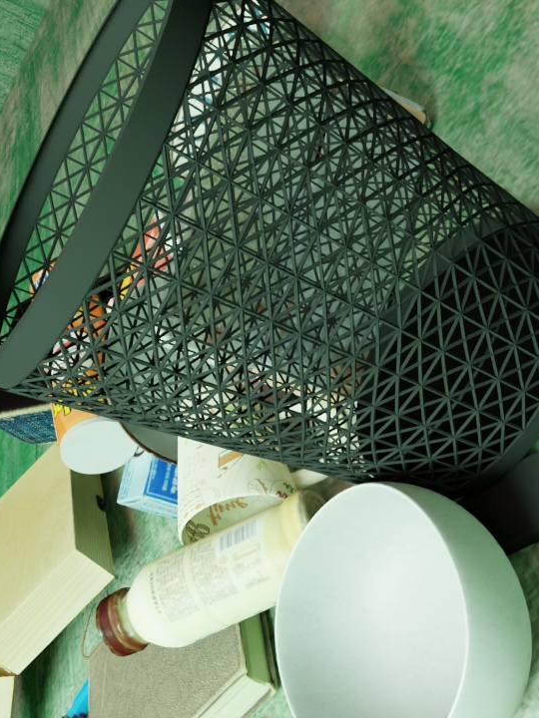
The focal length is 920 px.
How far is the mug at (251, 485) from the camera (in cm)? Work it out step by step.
Edges: (177, 478), (326, 478)
True size parallel to the image plane ≈ 9.8 cm
Size in pixels = 326 - 177 = 149 px
Depth = focal length * true size / size in pixels = 920 * 9.8 / 149 = 60.5 cm
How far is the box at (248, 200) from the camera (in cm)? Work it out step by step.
Edges: (271, 21), (271, 401)
True size parallel to the image plane ≈ 24.5 cm
Size in pixels = 401 - 21 = 380 px
Depth = focal length * true size / size in pixels = 920 * 24.5 / 380 = 59.3 cm
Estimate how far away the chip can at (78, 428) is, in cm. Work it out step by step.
Edges: (33, 274), (122, 465)
True size parallel to the image plane ≈ 18.3 cm
Size in pixels = sqrt((122 - 33)^2 + (465 - 274)^2) = 211 px
Depth = focal length * true size / size in pixels = 920 * 18.3 / 211 = 79.8 cm
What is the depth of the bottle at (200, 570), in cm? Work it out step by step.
Edges: (96, 612), (325, 500)
True size parallel to the image plane ≈ 15.6 cm
Size in pixels = sqrt((325 - 96)^2 + (612 - 500)^2) = 255 px
Depth = focal length * true size / size in pixels = 920 * 15.6 / 255 = 56.3 cm
